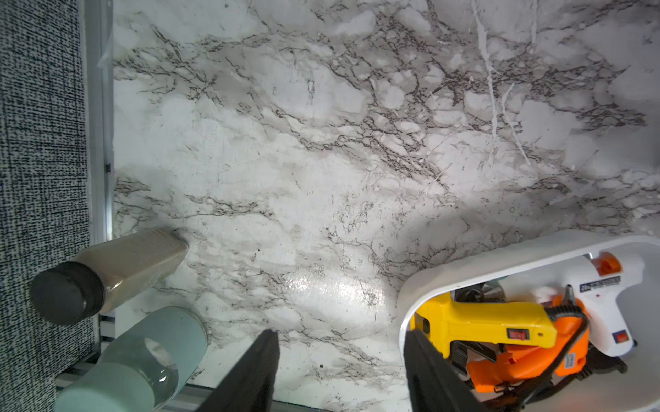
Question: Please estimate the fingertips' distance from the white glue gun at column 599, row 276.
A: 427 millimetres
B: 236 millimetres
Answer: B

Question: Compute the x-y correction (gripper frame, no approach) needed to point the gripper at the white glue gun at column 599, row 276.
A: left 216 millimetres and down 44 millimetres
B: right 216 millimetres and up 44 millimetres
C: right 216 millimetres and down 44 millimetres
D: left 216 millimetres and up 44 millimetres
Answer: C

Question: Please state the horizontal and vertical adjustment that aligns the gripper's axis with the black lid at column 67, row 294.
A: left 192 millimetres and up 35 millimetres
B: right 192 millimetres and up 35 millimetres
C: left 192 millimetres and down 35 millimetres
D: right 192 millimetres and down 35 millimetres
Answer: C

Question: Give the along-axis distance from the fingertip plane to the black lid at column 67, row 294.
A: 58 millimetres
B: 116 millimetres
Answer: A

